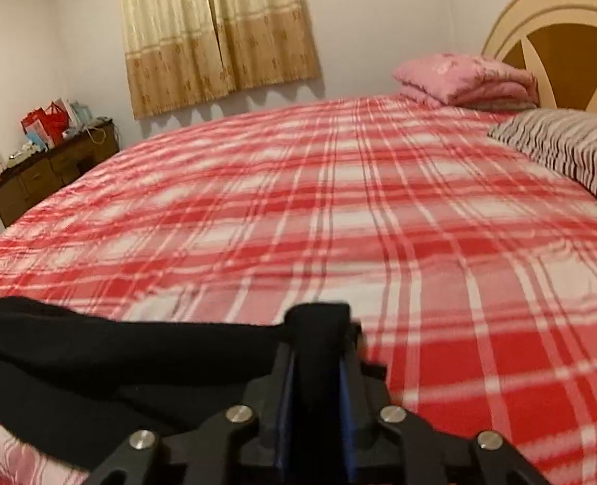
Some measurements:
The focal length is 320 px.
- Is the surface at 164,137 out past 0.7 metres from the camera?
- Yes
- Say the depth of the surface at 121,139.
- It's 2.67 metres away.
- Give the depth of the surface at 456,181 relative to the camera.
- I'd estimate 0.35 metres.
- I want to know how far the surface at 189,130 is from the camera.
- Roughly 1.31 metres.
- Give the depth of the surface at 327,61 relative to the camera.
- 2.19 metres.
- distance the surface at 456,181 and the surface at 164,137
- That's roughly 1.37 metres.
